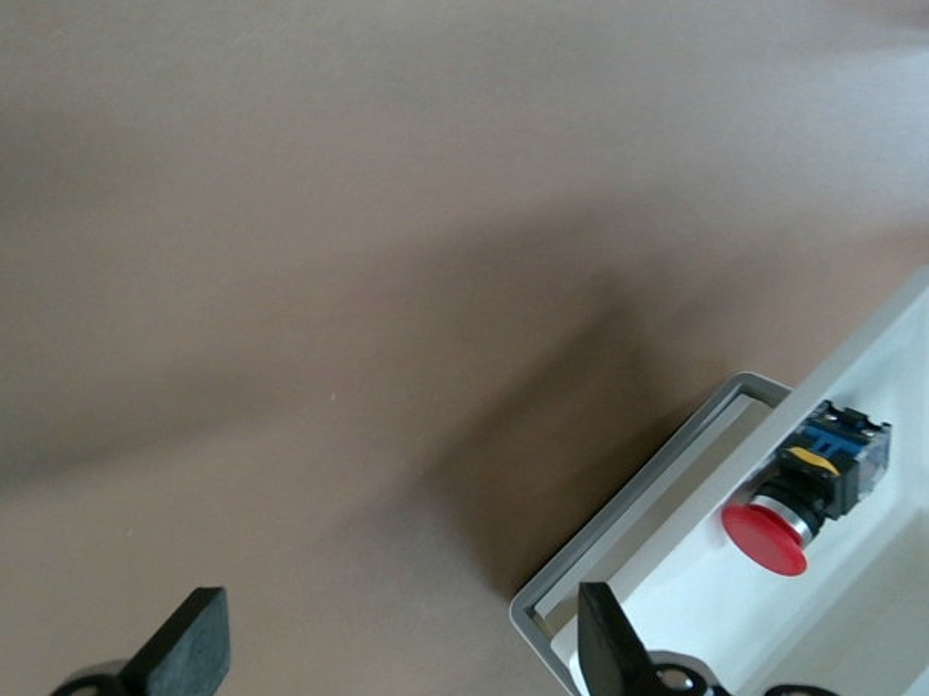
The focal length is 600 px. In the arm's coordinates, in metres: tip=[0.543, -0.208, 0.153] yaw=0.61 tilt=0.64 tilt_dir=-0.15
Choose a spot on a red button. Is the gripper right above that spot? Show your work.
Red button: pixel (784, 513)
Going straight down, the gripper lands at: (262, 362)
Offset right in the picture ~ 0.231 m
Offset up in the picture ~ -0.091 m
Picture right, in the arm's axes = (cos(yaw), sin(yaw)) = (cos(0.61), sin(0.61)) = (0.820, 0.573)
Picture up, in the arm's axes = (-sin(yaw), cos(yaw)) = (-0.573, 0.820)
Move = offset right * picture right + offset up * picture up = 0.231 * (0.820, 0.573) + (-0.091) * (-0.573, 0.820) = (0.242, 0.058) m
Target = tip + move = (0.543, -0.208) + (0.242, 0.058) = (0.785, -0.150) m
Distance to move = sqrt(0.242**2 + 0.058**2) = 0.249 m
Lined up (within 0.02 m)? 0.249 >= 0.02, so no
